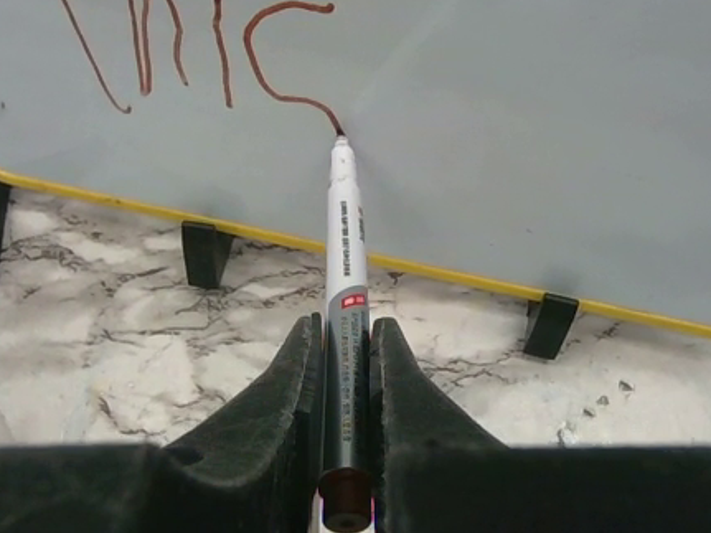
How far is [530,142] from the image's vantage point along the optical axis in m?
0.194

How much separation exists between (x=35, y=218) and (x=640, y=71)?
0.258 meters

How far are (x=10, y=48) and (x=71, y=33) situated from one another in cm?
2.9

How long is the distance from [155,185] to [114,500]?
0.776 feet

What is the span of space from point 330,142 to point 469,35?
64 millimetres

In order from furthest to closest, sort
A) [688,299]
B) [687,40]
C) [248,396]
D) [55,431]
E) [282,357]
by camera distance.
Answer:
[55,431] → [688,299] → [687,40] → [282,357] → [248,396]

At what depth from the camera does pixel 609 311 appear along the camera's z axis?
240 mm

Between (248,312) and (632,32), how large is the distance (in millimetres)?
180

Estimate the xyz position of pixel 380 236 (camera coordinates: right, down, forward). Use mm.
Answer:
(10, -11, 246)

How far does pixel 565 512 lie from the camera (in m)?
0.032

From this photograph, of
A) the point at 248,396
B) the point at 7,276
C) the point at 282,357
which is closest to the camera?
the point at 248,396

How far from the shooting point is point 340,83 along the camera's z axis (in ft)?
0.648

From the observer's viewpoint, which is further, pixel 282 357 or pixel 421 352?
pixel 421 352

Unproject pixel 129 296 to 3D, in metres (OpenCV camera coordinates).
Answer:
(-0.096, 0.013, 0.280)

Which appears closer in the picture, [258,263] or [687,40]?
[687,40]

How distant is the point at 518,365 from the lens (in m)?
0.259

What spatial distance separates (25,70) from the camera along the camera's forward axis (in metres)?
0.230

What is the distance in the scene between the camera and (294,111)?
21.2 cm

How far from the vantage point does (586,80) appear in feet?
0.568

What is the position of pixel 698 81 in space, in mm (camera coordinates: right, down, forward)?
(90, -49, 164)

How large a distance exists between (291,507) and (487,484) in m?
0.047

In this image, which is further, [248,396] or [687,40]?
[687,40]

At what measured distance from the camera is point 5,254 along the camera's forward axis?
29.0 cm
